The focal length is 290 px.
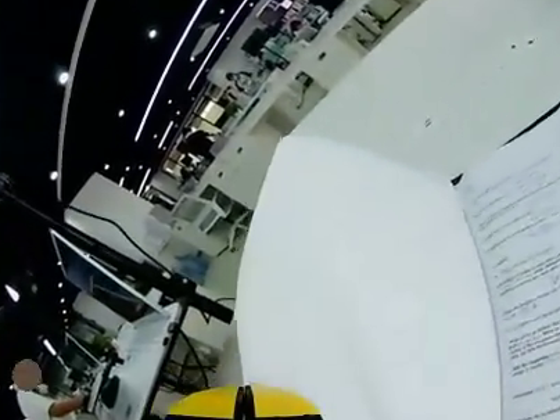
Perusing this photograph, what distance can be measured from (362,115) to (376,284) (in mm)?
422

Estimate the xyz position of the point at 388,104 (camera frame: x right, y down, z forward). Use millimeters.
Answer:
(214, -210, 519)

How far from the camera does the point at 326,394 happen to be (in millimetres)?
251

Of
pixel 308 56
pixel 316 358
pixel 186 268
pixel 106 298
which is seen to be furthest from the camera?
pixel 186 268

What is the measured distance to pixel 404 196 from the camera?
34.5 cm

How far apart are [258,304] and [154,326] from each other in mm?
201

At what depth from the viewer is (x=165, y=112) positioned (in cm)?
533.4

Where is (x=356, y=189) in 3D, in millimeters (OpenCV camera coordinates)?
(121, -35, 453)

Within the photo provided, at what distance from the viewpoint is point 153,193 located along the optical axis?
16.319 ft

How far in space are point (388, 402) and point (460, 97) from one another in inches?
15.17

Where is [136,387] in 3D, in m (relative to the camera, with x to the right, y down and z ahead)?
(-0.250, 0.309, 0.402)

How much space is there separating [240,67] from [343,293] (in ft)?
20.93

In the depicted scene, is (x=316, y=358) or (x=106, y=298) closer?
(x=316, y=358)

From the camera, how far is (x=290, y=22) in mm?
4016

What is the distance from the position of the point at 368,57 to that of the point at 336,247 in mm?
699

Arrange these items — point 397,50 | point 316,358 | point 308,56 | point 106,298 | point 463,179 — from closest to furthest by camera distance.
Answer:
point 463,179
point 316,358
point 106,298
point 397,50
point 308,56

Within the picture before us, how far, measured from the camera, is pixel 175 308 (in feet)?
1.41

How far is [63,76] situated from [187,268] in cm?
292.5

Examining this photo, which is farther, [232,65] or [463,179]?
[232,65]

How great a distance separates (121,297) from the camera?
1.490ft

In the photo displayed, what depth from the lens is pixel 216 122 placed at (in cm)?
553.0

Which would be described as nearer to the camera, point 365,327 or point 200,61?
point 365,327

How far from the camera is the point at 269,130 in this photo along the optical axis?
278.0cm
